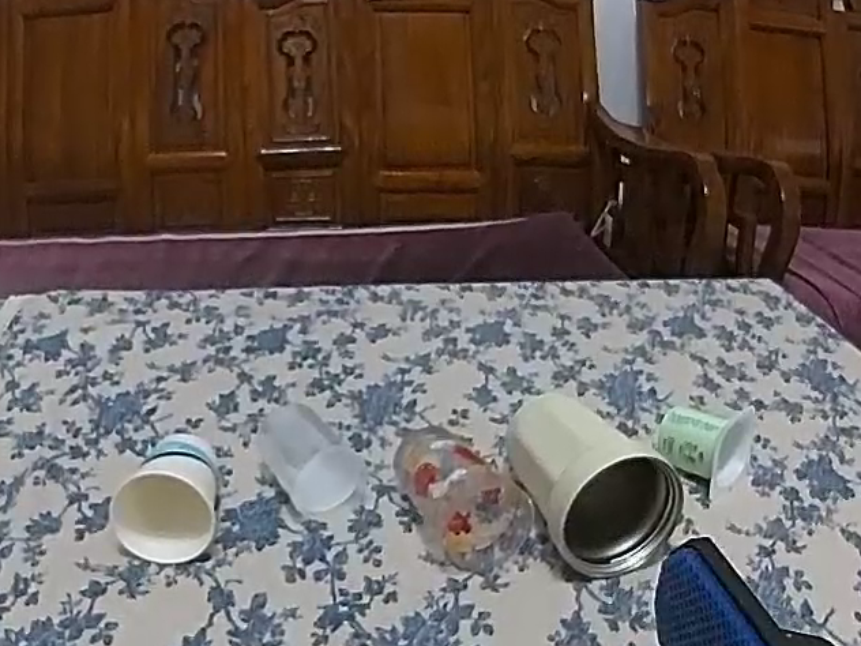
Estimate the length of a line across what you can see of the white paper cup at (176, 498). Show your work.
True size ≈ 6.9 cm
Opposite edges: (114, 492), (217, 503)
Size in pixels = sqrt((217 - 114)^2 + (503 - 492)^2) = 104 px
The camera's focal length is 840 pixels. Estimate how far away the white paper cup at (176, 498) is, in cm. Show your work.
Distance from the camera = focal length * true size / size in pixels = 840 * 6.9 / 104 = 55.7 cm
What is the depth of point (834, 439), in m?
0.647
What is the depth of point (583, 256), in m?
1.418
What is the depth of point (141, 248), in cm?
152.8
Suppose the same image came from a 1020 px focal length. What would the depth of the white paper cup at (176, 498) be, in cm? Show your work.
Distance from the camera = focal length * true size / size in pixels = 1020 * 6.9 / 104 = 67.7 cm
